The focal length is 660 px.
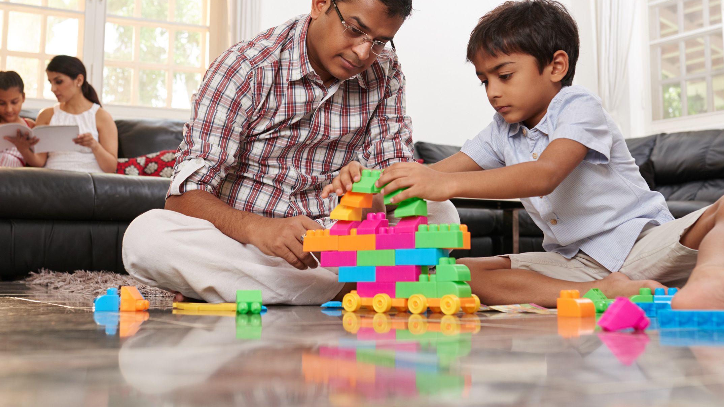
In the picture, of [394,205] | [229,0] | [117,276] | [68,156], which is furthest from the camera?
[229,0]

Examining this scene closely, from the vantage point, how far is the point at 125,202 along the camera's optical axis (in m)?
2.53

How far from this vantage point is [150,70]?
440cm

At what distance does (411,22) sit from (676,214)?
8.61 ft

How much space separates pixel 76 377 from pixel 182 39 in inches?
172

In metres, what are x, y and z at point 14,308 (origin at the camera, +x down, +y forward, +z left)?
(0.18, 1.13, 0.61)

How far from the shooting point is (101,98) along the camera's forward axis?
13.9 feet

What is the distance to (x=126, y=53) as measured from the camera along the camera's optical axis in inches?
171

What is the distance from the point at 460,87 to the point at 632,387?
4790mm

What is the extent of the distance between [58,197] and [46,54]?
84.2 inches

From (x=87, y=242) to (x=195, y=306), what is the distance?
1.47 meters

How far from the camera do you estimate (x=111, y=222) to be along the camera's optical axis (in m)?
2.55

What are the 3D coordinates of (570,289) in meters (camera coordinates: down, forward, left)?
(0.17, 1.35, -0.42)

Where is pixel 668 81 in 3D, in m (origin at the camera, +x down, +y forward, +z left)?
(-0.85, 4.68, -2.13)

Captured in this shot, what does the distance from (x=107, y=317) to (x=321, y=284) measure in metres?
0.52

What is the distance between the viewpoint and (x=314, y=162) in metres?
1.63

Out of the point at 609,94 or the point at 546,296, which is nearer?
the point at 546,296

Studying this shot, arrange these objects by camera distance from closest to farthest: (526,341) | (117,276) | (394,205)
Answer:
(526,341), (394,205), (117,276)

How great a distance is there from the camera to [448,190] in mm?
1233

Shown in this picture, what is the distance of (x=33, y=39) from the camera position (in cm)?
409

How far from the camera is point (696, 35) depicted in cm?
449

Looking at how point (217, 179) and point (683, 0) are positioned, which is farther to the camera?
point (683, 0)

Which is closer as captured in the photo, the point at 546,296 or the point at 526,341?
the point at 526,341
